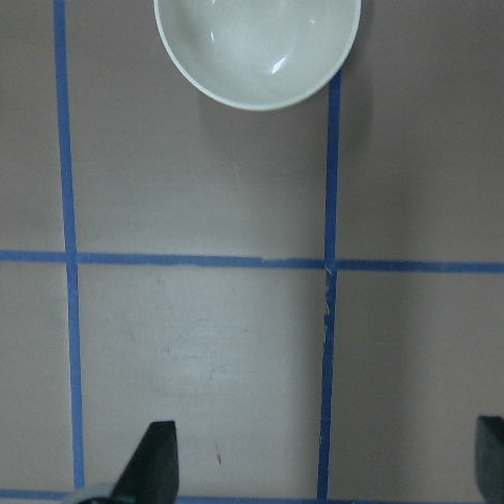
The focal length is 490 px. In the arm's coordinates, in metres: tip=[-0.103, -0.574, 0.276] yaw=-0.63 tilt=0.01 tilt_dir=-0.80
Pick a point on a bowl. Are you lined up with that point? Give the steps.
Bowl: pixel (257, 55)
Spot straight below the gripper: (298, 280)
Gap right in the image ≈ -0.032 m
Gap up in the image ≈ 0.198 m
Image right, in the arm's axes = (cos(yaw), sin(yaw)) = (cos(-0.63), sin(-0.63)) = (0.808, -0.589)
Image up, in the arm's axes = (-sin(yaw), cos(yaw)) = (0.589, 0.808)
Move = gap right * image right + gap up * image up = -0.032 * (0.808, -0.589) + 0.198 * (0.589, 0.808) = (0.091, 0.179) m
Target = tip + move = (-0.103, -0.574) + (0.091, 0.179) = (-0.012, -0.395) m
Length of the move = sqrt(0.091^2 + 0.179^2) = 0.201 m
Lined up (within 0.02 m)? 0.201 >= 0.02, so no
